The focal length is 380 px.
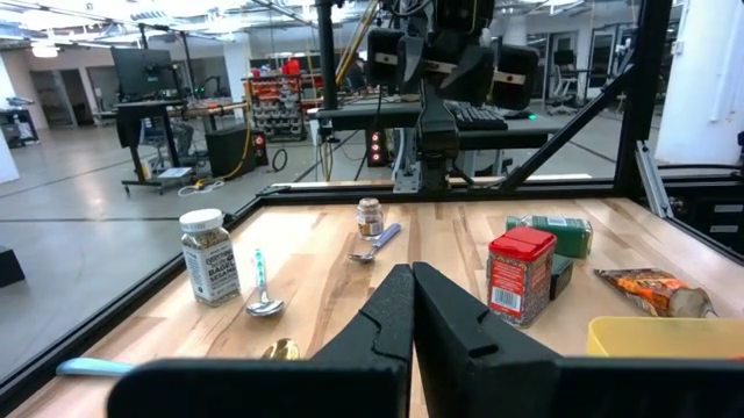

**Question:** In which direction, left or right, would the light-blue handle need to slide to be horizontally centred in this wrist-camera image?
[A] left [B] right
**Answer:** B

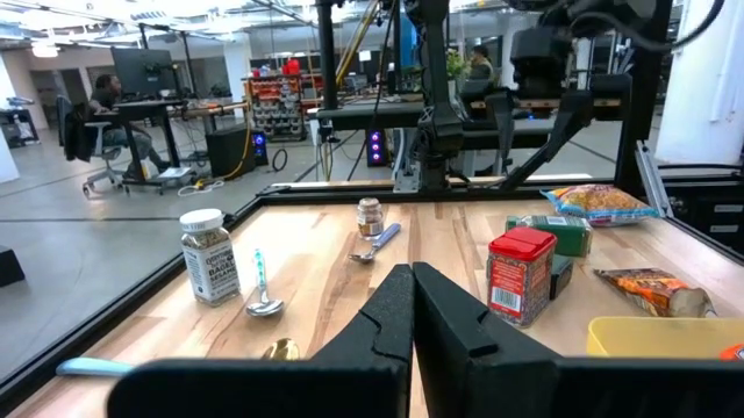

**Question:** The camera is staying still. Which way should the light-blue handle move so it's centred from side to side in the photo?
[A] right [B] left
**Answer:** A

